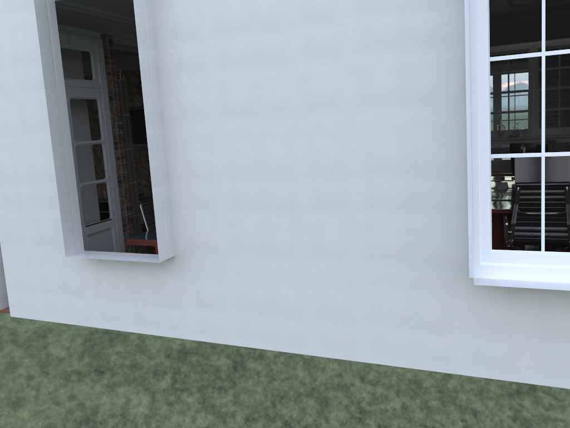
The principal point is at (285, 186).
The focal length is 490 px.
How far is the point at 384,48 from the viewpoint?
3.08 m

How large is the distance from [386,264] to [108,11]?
415cm

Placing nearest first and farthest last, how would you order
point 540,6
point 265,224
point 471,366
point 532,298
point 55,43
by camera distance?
1. point 532,298
2. point 471,366
3. point 265,224
4. point 55,43
5. point 540,6

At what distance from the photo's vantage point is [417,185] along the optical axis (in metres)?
3.12

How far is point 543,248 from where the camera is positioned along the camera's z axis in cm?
281

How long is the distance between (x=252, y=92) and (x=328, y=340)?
1.84m

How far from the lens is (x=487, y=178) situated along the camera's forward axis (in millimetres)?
2850

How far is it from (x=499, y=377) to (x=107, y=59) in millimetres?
4879

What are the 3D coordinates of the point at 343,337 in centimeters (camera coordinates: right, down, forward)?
(41, 106, 347)

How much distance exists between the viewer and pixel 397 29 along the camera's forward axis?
3.04 m

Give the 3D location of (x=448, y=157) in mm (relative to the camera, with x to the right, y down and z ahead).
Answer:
(1007, -178, 3029)

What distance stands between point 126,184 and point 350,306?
3424 mm

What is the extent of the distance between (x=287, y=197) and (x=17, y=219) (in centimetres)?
272

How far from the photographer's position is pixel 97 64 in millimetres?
5385

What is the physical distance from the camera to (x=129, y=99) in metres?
8.91

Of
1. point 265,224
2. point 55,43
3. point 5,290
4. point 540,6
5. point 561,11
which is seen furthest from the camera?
point 561,11

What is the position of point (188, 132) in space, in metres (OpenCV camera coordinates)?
(-0.72, -0.41, 3.72)

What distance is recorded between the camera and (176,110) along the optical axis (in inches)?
147

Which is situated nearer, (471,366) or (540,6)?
(471,366)

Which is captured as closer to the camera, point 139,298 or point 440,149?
point 440,149

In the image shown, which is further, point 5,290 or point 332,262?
point 5,290

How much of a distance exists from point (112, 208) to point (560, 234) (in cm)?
456

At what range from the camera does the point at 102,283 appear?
4262mm
